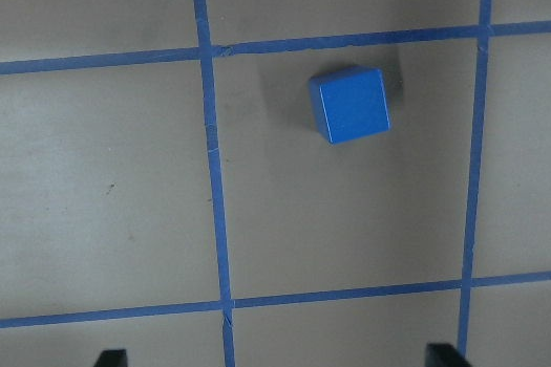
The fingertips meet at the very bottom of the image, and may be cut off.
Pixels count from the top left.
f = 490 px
Say whether the arm needs to shift left or right to align with the blue block. right
How should the TCP move vertically in its camera image, up or down, to point straight at the blue block? up
The blue block is how far from the camera, in millimetres? Leave out the unit. 376
